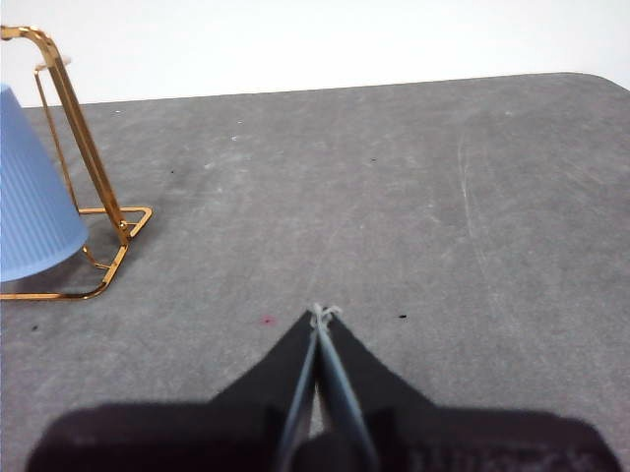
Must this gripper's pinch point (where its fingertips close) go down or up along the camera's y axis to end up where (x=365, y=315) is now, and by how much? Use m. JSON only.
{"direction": "down", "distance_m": 0.023}

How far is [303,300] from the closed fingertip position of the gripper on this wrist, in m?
0.184

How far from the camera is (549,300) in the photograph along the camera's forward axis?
0.291m

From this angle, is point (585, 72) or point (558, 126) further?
point (585, 72)

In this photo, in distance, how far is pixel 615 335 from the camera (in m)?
0.264

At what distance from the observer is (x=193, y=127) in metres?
0.601

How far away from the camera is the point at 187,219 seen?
1.324 feet

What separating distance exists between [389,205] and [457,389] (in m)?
0.197

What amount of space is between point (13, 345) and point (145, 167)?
26.2 cm

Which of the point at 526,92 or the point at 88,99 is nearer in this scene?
the point at 526,92

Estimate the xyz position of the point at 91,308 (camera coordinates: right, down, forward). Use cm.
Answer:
(-16.3, 5.2, 31.3)

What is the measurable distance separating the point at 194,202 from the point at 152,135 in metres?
0.208

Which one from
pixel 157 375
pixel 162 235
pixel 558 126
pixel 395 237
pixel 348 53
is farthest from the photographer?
pixel 348 53

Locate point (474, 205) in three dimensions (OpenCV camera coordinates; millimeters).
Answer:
(135, -26, 393)

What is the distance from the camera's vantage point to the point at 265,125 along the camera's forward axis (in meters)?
0.592

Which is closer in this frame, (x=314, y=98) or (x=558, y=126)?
(x=558, y=126)

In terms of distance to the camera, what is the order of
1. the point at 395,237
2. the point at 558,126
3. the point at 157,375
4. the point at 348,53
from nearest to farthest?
the point at 157,375
the point at 395,237
the point at 558,126
the point at 348,53

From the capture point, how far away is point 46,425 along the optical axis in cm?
23.7

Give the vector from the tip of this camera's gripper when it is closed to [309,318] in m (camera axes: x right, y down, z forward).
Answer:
(-0.005, -0.007, -0.004)

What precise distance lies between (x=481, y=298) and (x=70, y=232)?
0.910ft

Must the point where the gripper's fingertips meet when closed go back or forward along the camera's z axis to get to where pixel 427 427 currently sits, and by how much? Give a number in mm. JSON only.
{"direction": "back", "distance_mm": 68}

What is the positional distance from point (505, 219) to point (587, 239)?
60mm

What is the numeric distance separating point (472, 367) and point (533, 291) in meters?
0.082

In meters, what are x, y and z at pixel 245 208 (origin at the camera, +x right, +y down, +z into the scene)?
(-0.072, -0.024, 0.414)

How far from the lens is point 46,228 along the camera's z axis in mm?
282

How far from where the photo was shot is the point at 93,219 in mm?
414

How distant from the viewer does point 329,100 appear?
661 mm
